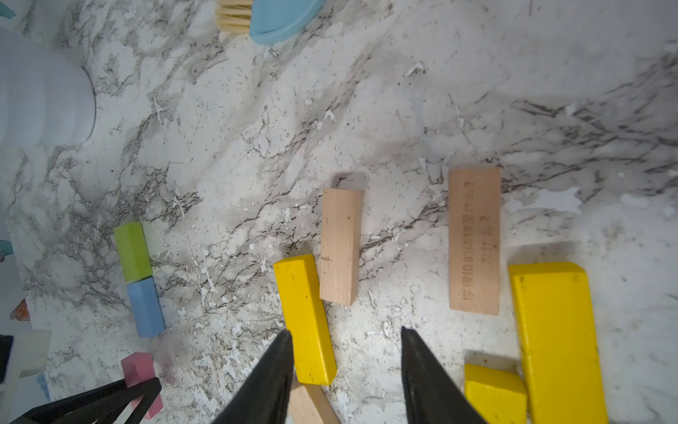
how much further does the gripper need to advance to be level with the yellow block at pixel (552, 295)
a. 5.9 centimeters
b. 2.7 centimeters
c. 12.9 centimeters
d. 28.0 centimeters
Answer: b.
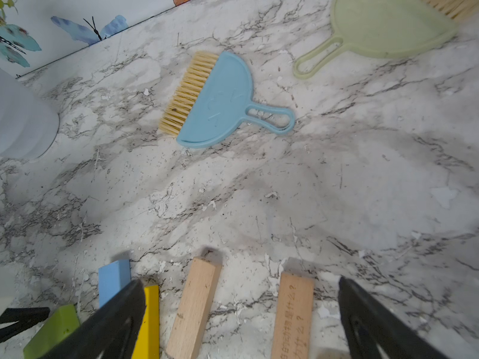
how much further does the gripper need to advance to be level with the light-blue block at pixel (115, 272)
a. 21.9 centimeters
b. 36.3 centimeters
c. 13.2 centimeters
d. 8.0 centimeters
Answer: d.
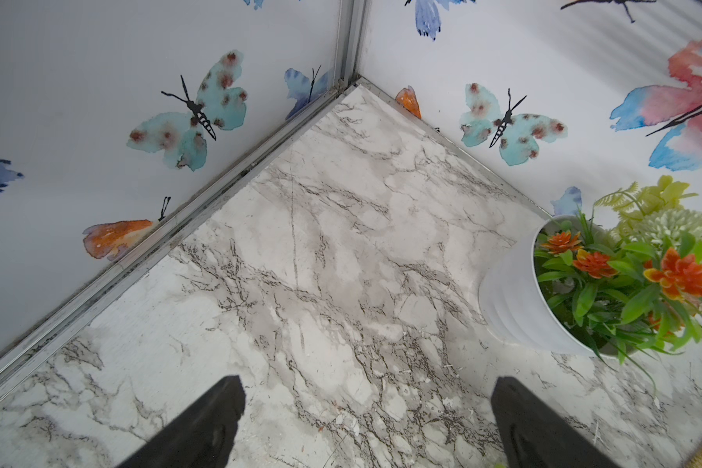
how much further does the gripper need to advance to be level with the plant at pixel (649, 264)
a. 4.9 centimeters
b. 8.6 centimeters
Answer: b.
